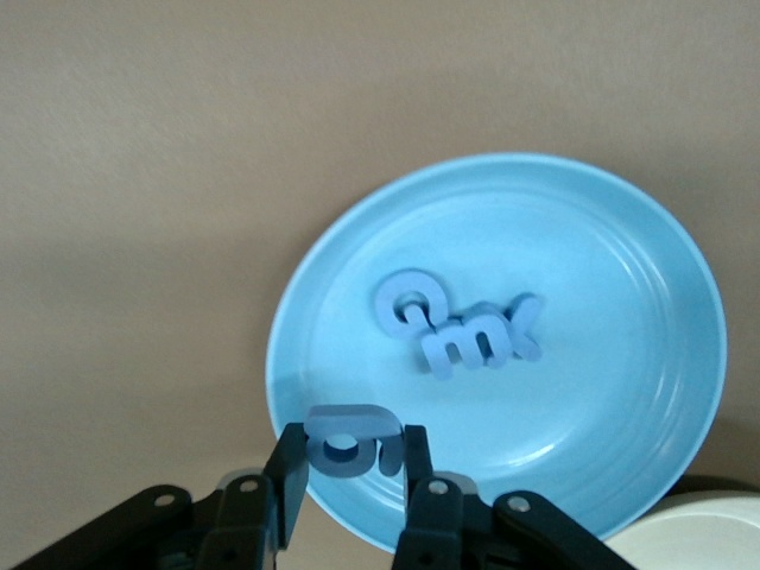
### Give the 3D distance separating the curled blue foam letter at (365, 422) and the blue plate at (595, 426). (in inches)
approx. 5 in

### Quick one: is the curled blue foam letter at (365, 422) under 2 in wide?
yep

